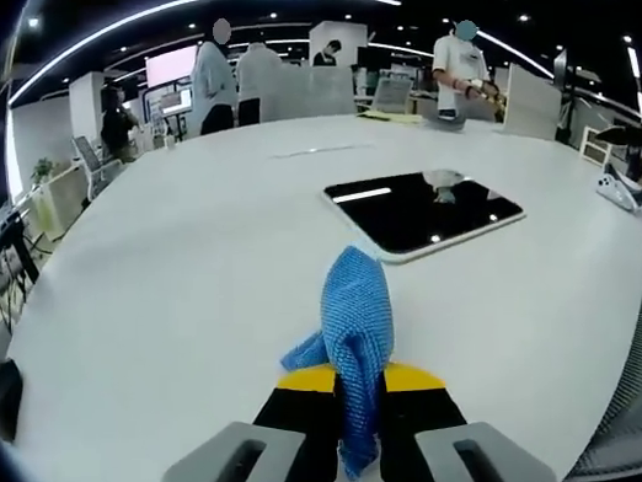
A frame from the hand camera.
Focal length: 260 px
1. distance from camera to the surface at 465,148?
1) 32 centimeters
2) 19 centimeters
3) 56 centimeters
3)
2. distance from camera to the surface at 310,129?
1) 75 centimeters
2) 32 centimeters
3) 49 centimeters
1)
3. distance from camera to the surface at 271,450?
5 centimeters
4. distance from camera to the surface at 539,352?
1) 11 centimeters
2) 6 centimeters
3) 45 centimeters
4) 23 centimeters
1)
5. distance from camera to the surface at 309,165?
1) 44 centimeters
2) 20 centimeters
1)
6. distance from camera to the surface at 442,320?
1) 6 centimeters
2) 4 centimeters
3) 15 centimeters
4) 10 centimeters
3)
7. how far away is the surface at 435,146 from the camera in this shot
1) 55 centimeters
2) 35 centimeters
1)
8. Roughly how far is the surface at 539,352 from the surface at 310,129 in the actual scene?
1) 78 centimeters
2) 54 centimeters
1)
